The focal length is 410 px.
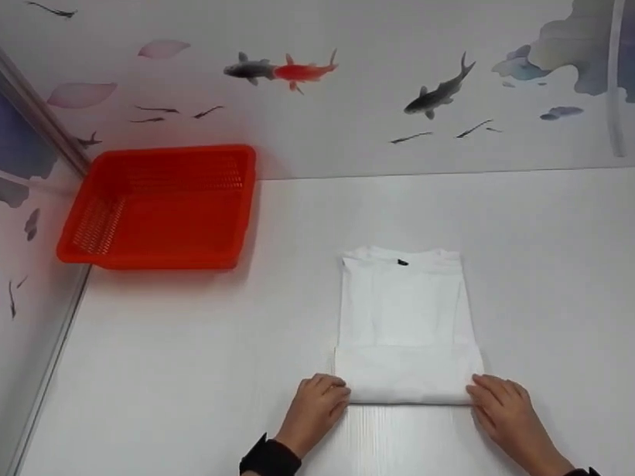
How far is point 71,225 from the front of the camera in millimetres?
763

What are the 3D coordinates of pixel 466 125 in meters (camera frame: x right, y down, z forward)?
(0.276, -0.210, 0.780)

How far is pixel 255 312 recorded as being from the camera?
2.423 feet

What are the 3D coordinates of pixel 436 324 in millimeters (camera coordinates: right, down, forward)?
(200, 146, 692)

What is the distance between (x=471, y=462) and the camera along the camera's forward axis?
58.7 cm

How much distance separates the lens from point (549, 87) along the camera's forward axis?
70.2 cm

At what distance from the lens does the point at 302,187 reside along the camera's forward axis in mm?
873

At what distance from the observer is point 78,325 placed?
750 mm

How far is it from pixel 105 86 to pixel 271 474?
2.292ft

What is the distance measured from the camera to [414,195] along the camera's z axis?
0.84 m

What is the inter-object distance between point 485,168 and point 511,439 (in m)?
0.51

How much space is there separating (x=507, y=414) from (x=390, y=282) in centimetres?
27.6

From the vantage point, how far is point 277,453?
0.52m

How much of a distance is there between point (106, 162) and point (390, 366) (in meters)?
0.68

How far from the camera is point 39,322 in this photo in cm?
76.3

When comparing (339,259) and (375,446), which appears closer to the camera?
(375,446)

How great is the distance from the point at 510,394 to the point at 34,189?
0.88 meters

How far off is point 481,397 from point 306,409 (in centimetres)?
25.1

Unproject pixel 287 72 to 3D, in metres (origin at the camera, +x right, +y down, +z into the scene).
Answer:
(-0.050, -0.277, 0.695)
